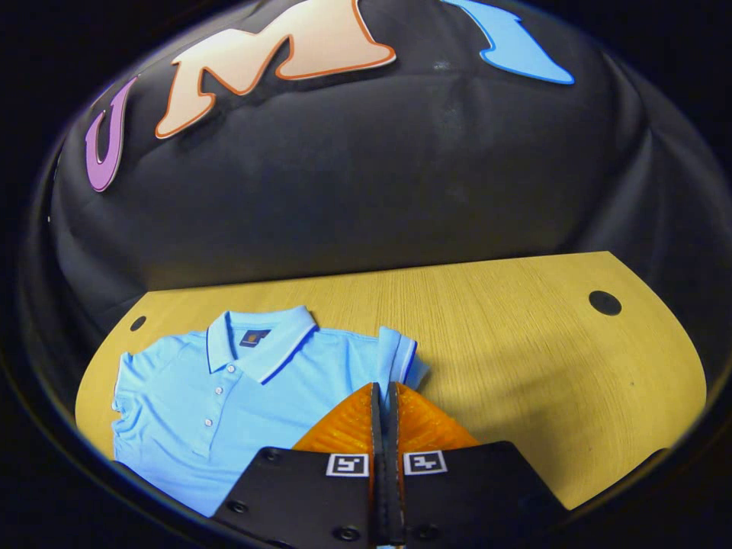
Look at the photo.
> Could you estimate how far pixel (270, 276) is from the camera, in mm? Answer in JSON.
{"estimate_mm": 406}
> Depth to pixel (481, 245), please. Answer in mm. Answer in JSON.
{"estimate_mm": 343}
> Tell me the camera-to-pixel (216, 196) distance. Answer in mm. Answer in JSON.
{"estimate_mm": 301}
